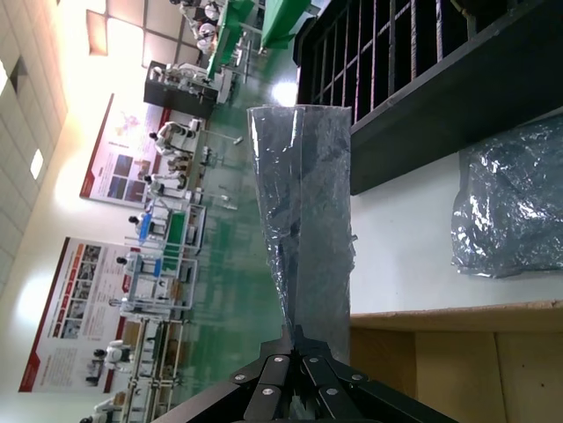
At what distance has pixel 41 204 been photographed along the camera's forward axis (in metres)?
6.004

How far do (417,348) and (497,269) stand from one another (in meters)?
0.151

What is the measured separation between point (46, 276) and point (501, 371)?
22.068 ft

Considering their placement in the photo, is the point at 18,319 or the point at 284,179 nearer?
the point at 284,179

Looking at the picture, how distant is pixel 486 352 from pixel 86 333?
6.424 m

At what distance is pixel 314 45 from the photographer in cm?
65.5

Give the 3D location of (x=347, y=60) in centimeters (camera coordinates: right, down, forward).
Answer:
(11.0, -24.1, 55.5)

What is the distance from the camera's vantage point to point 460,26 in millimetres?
379

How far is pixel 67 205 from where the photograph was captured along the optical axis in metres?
6.170

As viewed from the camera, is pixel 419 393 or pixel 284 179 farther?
pixel 419 393

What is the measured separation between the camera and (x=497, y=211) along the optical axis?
0.357 metres

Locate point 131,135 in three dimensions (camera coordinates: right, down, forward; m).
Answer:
(-2.947, -1.485, 6.863)

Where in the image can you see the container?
[413,96]

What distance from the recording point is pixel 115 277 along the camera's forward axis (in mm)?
5874

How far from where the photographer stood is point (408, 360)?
42.9 centimetres

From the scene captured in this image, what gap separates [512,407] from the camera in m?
0.325

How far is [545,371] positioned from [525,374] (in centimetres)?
1.8

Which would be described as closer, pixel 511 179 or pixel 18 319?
pixel 511 179
